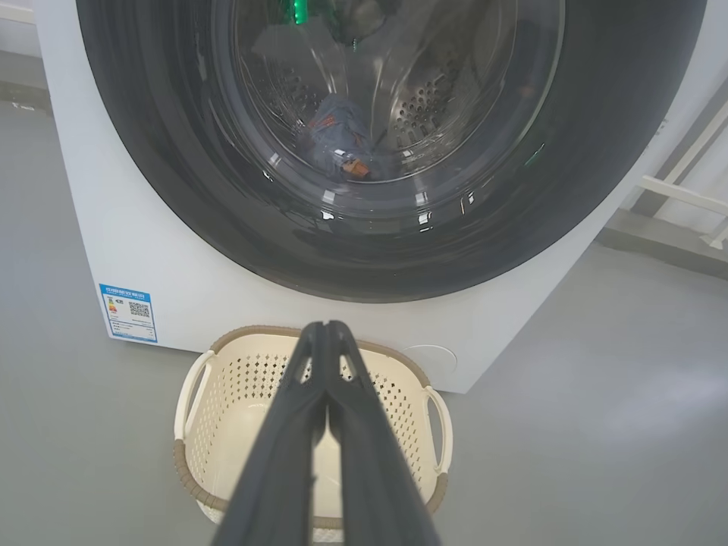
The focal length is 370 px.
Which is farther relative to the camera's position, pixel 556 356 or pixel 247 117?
pixel 556 356

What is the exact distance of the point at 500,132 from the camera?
373 millimetres

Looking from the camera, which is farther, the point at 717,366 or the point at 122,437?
the point at 717,366

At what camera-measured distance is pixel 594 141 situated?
0.345m

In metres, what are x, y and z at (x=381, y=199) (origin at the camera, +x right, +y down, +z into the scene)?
(0.021, -0.084, 0.433)

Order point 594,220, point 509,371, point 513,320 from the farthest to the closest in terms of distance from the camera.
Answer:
point 509,371 → point 513,320 → point 594,220

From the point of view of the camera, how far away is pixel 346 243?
1.335 ft

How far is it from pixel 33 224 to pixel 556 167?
2.996 ft

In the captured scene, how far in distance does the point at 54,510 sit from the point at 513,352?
81.4 cm

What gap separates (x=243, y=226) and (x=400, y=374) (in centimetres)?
29.2

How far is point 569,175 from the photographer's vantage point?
364mm

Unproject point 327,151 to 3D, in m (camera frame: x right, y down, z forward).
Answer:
(-0.044, -0.150, 0.464)

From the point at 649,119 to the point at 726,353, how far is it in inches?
46.07

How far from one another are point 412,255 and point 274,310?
0.210 m

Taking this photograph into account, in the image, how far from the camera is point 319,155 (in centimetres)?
46.7

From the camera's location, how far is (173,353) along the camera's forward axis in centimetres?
57.0

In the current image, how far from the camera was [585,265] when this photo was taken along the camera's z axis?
125.6cm

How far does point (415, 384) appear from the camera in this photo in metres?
0.500

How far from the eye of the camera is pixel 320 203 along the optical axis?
0.417m

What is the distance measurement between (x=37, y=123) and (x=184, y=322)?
0.985 metres

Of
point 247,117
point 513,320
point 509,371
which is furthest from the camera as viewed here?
point 509,371

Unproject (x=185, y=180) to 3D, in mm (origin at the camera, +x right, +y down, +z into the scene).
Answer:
(-173, -89, 352)

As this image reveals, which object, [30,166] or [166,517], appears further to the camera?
[30,166]
